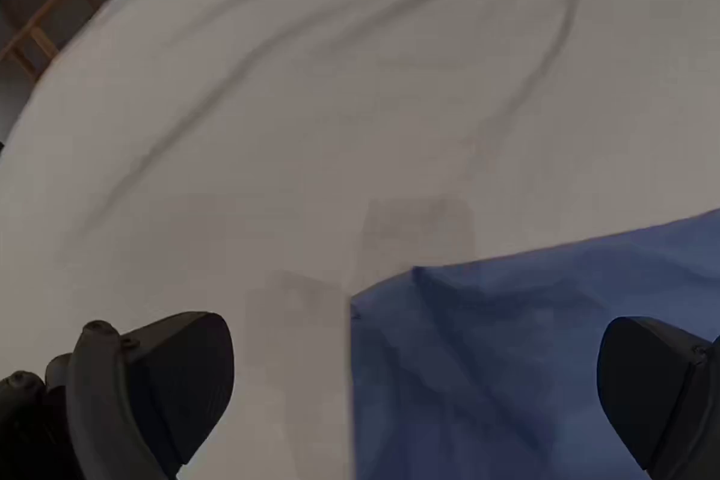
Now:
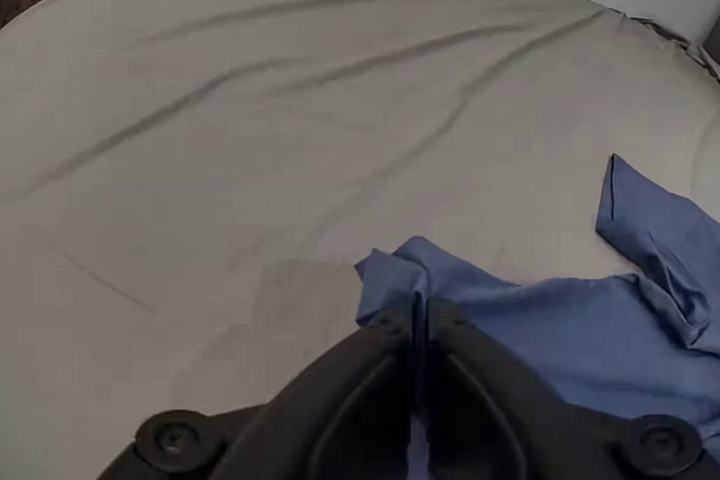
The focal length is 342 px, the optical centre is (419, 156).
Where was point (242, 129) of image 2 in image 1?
[292, 108]
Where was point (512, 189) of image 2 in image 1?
[670, 109]
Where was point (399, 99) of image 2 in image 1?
[490, 19]
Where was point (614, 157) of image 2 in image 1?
out of view
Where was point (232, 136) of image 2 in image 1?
[281, 121]
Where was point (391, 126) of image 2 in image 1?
[490, 54]
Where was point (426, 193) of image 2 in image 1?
[567, 137]
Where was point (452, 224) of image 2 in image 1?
[613, 177]
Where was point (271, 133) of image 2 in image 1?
[331, 103]
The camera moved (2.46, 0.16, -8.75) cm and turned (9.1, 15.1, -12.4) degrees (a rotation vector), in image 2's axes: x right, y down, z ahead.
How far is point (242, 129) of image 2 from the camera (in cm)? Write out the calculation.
Match in image 1: (292, 108)
Lens distortion: too large to triangulate
Depth by eye ~ 28.2 cm
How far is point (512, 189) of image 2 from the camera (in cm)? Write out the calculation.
Match in image 1: (670, 109)
Lens distortion: too large to triangulate
Depth by eye ~ 30.9 cm
